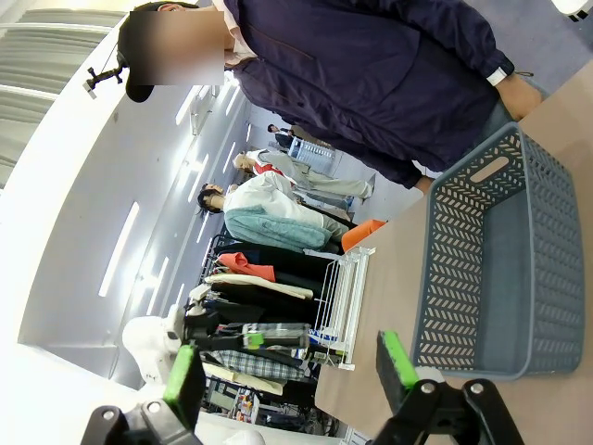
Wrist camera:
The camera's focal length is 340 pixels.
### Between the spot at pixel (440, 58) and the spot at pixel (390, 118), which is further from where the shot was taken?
That's the spot at pixel (390, 118).

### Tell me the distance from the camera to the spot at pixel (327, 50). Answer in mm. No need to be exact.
It's about 566 mm away.

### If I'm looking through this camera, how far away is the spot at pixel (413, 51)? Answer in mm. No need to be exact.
The camera is 524 mm from the spot at pixel (413, 51).

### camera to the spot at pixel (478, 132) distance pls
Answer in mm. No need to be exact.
Approximately 604 mm.

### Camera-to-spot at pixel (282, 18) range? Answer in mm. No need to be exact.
Looks like 542 mm.

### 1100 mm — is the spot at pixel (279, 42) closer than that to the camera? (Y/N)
Y

